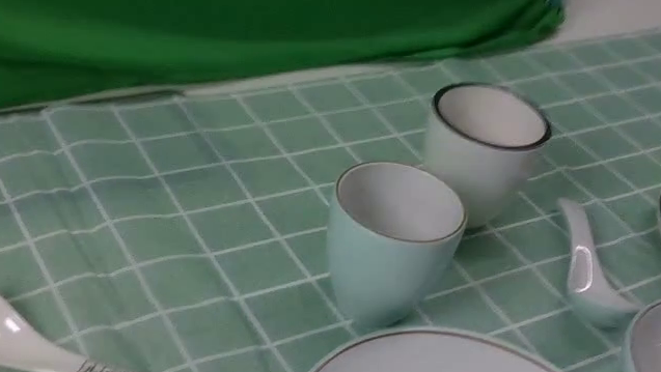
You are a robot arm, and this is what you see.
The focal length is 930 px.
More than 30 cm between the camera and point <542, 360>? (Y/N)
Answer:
Y
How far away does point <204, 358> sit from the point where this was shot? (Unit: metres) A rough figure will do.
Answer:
0.48 m
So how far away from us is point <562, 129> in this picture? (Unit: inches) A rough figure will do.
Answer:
30 in
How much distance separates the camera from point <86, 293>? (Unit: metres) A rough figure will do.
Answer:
0.50 m
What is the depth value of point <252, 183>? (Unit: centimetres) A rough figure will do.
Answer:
61 cm
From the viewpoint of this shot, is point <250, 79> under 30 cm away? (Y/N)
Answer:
N
